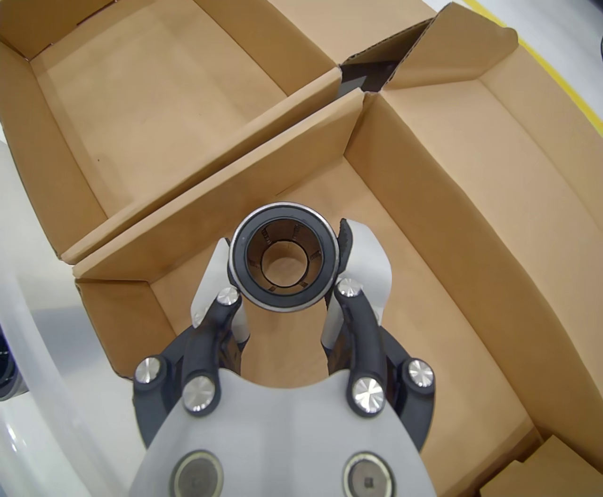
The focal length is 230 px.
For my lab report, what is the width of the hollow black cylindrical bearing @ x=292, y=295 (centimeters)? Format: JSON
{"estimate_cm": 5.0}
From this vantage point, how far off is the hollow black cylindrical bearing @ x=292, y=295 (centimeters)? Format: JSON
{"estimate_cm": 10.3}
